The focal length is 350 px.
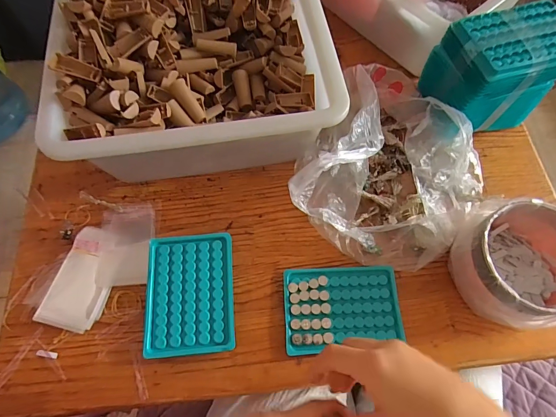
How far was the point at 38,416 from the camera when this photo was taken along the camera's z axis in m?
0.366

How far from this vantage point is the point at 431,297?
0.412 meters

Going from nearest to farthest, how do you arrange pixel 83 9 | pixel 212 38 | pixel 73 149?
pixel 73 149 → pixel 83 9 → pixel 212 38

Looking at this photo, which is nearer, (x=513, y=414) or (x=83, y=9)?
(x=83, y=9)

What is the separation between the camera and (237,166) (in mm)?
473

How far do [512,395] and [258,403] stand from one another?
0.344 metres

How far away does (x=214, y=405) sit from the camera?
0.451 metres

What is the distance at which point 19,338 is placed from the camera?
1.285 feet

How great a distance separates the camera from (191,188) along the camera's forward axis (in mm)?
465

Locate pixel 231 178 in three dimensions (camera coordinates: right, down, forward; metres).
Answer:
(-0.063, -0.040, 0.469)

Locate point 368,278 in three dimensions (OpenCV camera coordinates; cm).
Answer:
(10.9, 8.4, 41.5)

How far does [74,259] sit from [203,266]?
0.152 meters

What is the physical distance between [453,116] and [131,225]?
40.9 cm

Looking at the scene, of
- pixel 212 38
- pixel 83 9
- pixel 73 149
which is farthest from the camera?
pixel 212 38

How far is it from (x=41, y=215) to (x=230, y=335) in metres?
0.285

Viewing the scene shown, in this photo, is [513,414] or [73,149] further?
[513,414]

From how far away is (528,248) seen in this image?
0.408 m

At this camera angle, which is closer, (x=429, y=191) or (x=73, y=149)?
(x=73, y=149)

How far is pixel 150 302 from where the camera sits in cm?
39.4

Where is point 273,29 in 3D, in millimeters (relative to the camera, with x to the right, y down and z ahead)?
(-6, -229, 446)

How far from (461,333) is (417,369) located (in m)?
0.203

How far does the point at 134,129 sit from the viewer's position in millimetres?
367

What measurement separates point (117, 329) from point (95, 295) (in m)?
0.046
